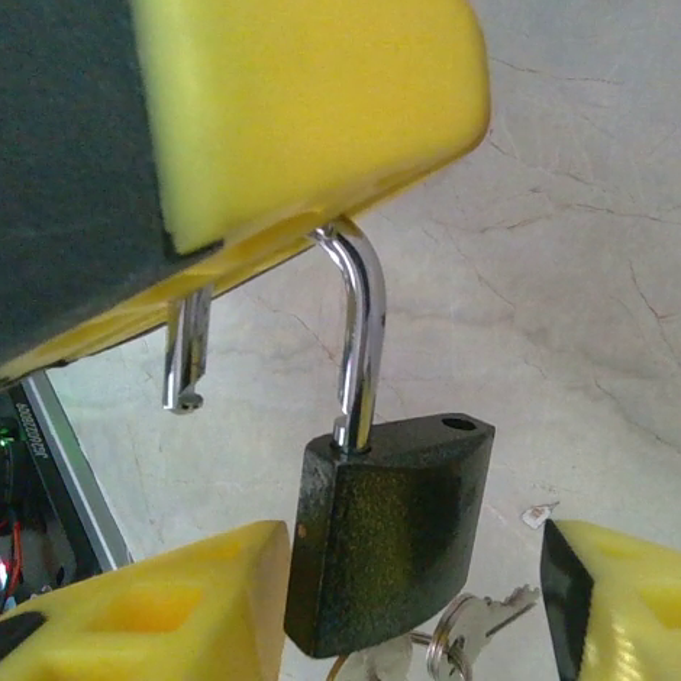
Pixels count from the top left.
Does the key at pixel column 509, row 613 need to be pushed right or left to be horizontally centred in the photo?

Left.

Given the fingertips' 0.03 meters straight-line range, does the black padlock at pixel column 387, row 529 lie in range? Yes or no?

Yes.

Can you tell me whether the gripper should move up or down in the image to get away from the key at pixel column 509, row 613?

Up.

